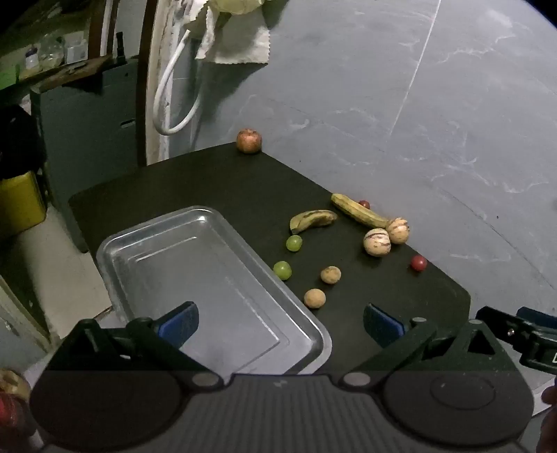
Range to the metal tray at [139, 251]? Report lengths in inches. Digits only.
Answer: 13.3
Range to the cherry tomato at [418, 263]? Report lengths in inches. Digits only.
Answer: 17.4
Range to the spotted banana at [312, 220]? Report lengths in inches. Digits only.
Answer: 17.6
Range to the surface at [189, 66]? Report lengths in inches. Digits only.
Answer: 24.6
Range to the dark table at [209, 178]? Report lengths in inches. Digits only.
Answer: 20.1
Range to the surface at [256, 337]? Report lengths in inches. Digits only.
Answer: 11.7
